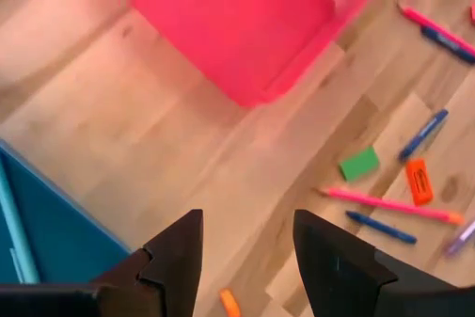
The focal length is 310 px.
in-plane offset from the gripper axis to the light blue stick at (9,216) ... left: 178 mm; down: 57 mm
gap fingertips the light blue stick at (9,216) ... 217 mm
